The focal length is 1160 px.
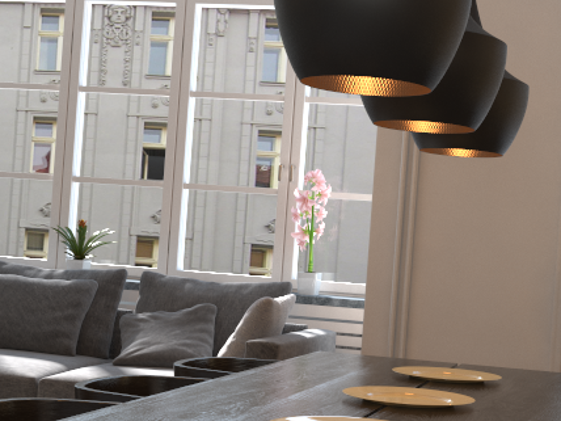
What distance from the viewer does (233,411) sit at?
8.88 feet

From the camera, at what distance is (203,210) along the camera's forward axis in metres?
63.8

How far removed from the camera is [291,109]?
260 inches

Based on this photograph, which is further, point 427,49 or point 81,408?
point 81,408

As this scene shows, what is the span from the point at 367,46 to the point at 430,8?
0.14 m

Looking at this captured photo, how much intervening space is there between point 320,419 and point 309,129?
59845mm

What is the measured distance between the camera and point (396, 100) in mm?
2933

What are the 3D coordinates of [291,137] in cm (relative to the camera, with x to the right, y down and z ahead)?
(7, -41, 661)

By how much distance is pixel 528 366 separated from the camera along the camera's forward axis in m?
5.22

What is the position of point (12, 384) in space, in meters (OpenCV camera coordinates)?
(-1.19, 0.78, 5.32)

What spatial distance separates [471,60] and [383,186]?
8.47 feet

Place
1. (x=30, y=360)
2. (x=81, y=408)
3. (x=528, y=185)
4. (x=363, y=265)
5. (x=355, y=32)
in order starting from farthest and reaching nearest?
1. (x=363, y=265)
2. (x=30, y=360)
3. (x=528, y=185)
4. (x=81, y=408)
5. (x=355, y=32)

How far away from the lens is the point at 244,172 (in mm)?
63220

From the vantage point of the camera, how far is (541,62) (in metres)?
5.27

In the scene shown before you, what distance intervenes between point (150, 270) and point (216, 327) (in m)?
1.03

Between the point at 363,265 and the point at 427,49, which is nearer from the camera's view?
the point at 427,49

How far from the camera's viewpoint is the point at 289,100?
21.7 ft

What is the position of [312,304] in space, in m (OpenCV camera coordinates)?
(0.17, 0.50, 6.18)

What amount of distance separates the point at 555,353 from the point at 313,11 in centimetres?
331

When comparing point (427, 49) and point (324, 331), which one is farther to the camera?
point (324, 331)

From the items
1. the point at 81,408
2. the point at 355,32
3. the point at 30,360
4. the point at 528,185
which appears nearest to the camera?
the point at 355,32

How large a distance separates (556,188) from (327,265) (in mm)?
55971

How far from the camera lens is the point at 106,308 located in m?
6.17
